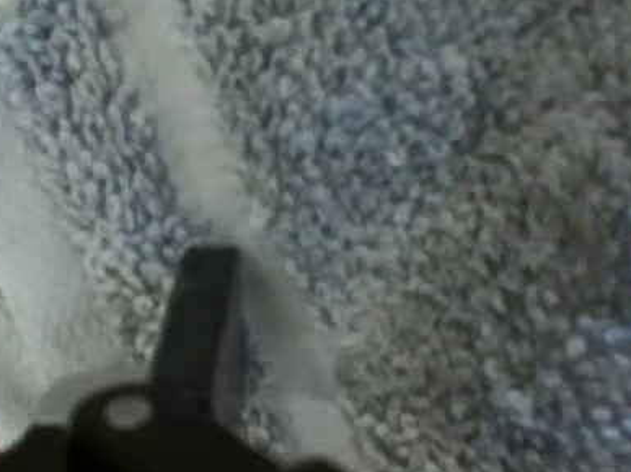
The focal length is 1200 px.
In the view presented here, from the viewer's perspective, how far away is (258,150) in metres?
0.17

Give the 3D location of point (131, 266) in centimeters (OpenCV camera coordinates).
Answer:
(-2.7, 0.4, 18.0)

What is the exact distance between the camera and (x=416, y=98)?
0.16 metres

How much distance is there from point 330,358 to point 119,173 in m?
0.04

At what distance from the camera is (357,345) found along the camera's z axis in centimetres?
17.5

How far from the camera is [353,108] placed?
0.545 ft

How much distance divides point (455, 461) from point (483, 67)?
2.28 inches

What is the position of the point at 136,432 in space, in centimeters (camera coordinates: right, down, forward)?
(-1.6, 1.8, 11.3)

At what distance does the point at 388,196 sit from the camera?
0.17 m

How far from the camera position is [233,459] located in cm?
10.8

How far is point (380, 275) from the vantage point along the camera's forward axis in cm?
17.2

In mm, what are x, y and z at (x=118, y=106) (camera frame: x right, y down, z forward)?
(-28, -19, 173)

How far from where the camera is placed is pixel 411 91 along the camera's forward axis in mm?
164

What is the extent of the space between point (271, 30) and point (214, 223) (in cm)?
3.0

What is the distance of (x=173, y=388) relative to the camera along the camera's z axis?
0.406ft
